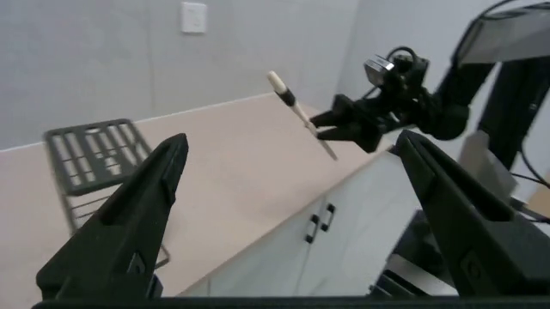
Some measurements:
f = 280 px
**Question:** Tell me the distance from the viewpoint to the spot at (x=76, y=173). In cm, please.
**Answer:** 33.8cm

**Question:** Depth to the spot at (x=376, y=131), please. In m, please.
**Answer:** 0.462m

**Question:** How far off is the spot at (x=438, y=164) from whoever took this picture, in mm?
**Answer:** 106mm

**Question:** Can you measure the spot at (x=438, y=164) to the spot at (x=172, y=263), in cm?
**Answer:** 47.1cm

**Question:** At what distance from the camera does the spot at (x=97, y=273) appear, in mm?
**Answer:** 66mm

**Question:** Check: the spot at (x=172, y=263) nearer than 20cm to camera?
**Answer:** no

